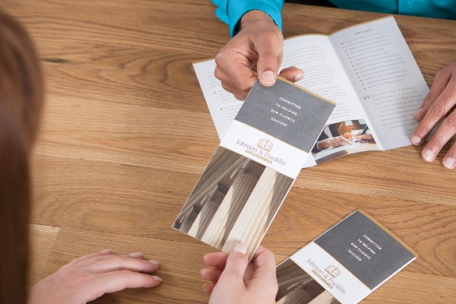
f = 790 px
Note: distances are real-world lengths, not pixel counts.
The estimated distance from point x=49, y=27 to point x=330, y=196 is 46.0 cm.
The camera sees point x=49, y=27 at a depth of 110.1 cm.
The folded brochure located at x=254, y=166 lies at roughly 88.1 cm from the camera.
In camera coordinates, point x=391, y=80 has a depth of 105.7 cm.
The estimated depth of point x=85, y=22 from the camera is 110.9 cm.
The folded brochure located at x=254, y=166 and point x=391, y=80 are 28.2 cm apart.
By my estimate, point x=330, y=196 is 95.7 cm from the camera.
